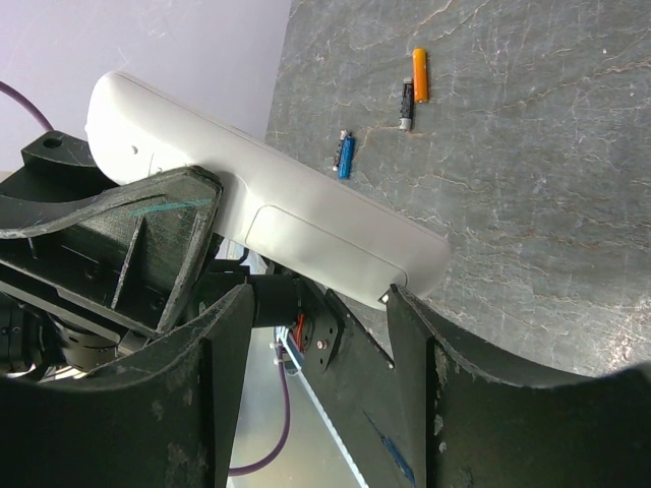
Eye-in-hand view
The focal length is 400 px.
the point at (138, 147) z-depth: 13.2cm.
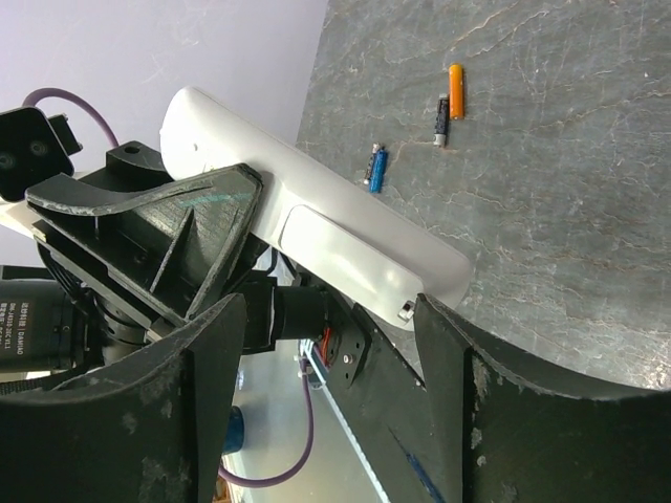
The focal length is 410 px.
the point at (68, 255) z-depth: 19.9cm.
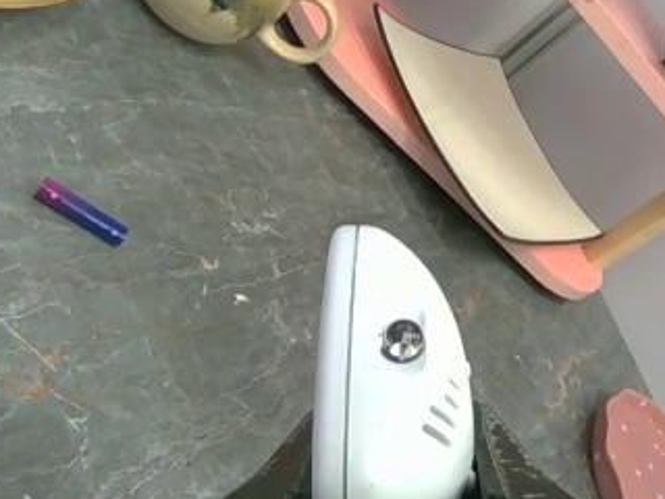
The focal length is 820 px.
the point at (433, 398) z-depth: 10.2cm.
